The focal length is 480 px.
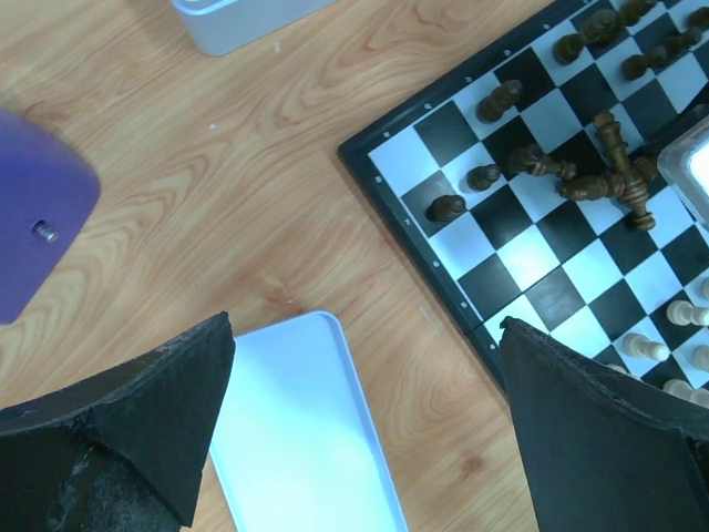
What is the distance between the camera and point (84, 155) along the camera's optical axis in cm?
29.6

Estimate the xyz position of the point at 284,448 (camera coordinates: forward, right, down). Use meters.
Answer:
(0.307, -0.045, 0.117)

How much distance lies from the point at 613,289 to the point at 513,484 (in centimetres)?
14.9

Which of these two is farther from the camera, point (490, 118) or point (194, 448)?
point (490, 118)

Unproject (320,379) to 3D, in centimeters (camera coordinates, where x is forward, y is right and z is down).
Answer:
(30.9, -2.1, 7.3)

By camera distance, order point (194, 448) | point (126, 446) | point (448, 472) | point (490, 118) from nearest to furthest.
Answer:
point (126, 446)
point (194, 448)
point (490, 118)
point (448, 472)

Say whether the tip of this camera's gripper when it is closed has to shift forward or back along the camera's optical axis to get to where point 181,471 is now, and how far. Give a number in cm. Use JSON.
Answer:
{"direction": "back", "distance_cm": 4.1}

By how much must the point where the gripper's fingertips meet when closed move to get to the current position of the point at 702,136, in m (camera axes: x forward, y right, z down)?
(0.008, 0.114, -0.063)

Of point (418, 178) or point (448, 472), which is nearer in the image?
point (418, 178)

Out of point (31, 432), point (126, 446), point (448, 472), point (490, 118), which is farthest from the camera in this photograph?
point (448, 472)

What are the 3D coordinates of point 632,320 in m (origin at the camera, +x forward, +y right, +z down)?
(0.311, 0.185, 0.037)

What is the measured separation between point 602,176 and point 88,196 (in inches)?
12.38

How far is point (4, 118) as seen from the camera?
0.837 feet

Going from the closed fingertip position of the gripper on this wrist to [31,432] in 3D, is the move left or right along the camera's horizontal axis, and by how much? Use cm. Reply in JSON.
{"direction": "left", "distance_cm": 4.6}

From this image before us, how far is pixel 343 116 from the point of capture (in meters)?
0.309

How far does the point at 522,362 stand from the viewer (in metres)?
0.128

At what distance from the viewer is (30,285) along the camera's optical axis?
0.283 meters

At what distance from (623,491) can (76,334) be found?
0.307 m

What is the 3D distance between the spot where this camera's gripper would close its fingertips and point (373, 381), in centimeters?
17.5

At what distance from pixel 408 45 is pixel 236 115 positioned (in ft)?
0.394

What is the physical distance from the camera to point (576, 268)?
308 millimetres

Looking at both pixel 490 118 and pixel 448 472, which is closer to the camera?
pixel 490 118

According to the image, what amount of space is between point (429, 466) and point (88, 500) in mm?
280

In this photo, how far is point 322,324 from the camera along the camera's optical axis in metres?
0.308

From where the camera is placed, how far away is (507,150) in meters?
0.302

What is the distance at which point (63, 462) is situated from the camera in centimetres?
6.6
